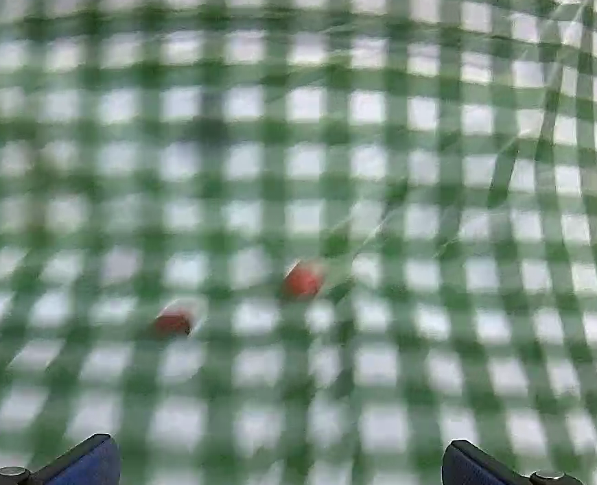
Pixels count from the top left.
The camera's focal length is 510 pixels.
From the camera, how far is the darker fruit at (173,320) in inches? 16.0 inches
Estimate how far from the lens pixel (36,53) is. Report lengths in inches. 18.1 inches
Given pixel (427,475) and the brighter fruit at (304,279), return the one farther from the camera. The brighter fruit at (304,279)
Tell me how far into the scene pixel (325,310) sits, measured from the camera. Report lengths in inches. 17.4 inches
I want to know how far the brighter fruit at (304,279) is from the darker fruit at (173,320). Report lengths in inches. 4.9 inches
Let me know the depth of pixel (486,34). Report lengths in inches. 20.1 inches
